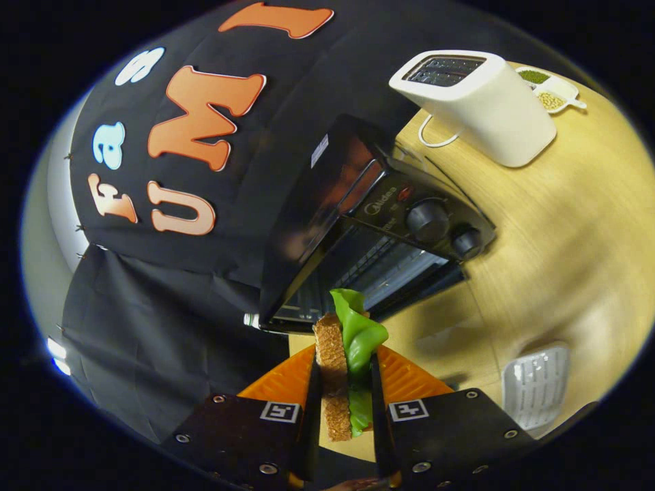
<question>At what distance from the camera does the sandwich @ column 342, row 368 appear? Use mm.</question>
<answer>~107 mm.</answer>
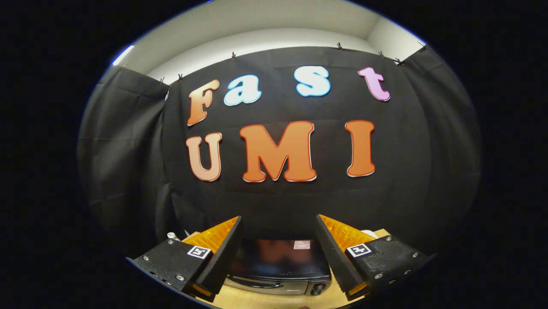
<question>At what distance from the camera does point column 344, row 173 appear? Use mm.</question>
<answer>~586 mm.</answer>
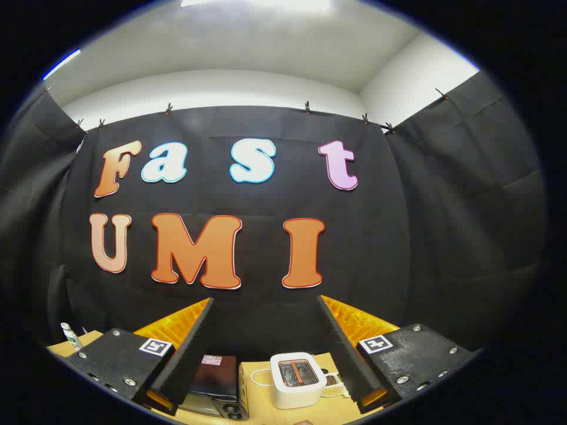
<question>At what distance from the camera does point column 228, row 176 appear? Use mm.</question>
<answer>~703 mm.</answer>
